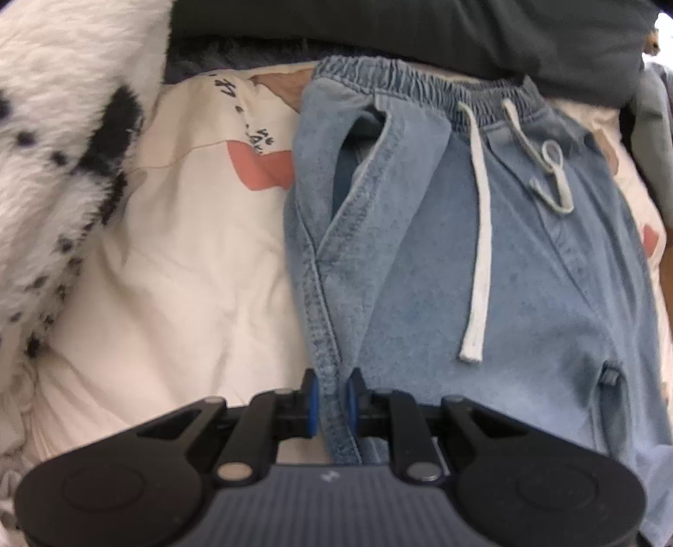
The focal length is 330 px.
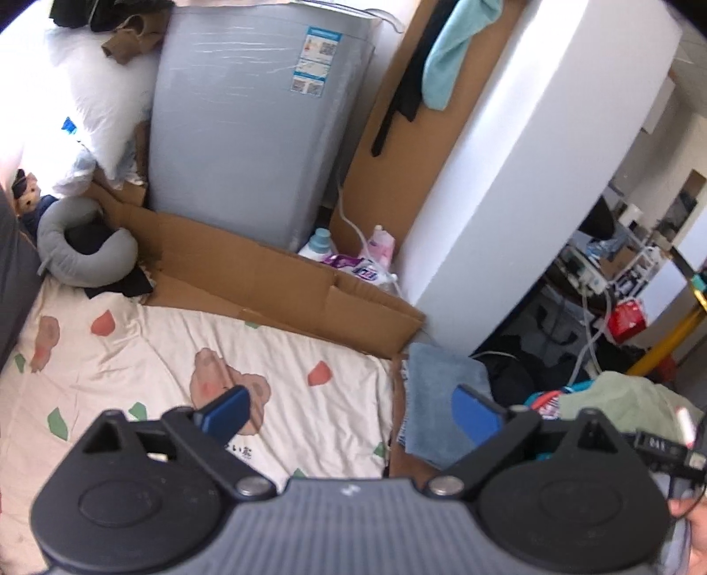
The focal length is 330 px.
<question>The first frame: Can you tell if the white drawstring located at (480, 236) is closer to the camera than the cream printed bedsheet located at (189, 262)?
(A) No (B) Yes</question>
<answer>(A)</answer>
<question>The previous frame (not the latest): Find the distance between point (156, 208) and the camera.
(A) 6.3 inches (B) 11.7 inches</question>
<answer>(A)</answer>
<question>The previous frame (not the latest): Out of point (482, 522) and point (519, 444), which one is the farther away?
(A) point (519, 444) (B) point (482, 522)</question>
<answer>(A)</answer>
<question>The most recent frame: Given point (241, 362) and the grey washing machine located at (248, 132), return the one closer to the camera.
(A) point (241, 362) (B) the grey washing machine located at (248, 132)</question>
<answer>(B)</answer>
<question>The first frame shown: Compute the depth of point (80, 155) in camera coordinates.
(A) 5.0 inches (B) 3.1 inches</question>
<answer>(B)</answer>
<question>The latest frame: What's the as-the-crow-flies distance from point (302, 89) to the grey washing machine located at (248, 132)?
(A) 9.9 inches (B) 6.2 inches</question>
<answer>(B)</answer>
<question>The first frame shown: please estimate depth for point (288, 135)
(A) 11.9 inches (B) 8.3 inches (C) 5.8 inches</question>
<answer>(B)</answer>
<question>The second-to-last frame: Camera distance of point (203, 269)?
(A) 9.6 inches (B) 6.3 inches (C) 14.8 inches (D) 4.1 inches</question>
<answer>(B)</answer>
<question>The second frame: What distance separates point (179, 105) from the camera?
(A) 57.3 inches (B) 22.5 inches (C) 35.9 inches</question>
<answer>(B)</answer>
